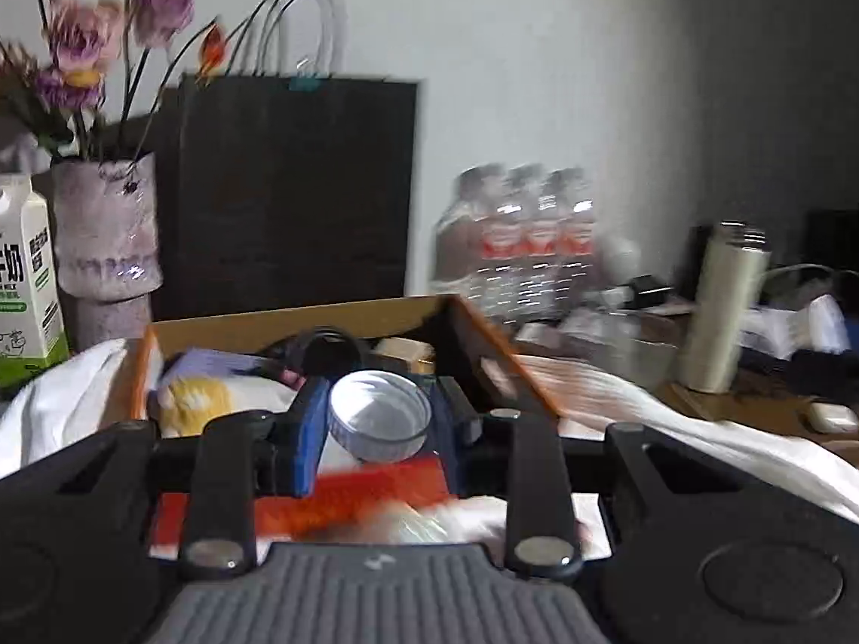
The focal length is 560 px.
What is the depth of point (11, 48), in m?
0.456
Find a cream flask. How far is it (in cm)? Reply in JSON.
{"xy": [724, 308], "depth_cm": 57.3}
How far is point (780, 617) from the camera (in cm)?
3.9
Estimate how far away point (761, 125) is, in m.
0.840
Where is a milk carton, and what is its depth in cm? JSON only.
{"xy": [15, 289], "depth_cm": 46.9}
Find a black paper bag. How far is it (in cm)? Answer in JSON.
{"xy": [298, 191], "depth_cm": 58.4}
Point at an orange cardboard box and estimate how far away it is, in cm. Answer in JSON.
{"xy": [494, 350], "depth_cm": 52.0}
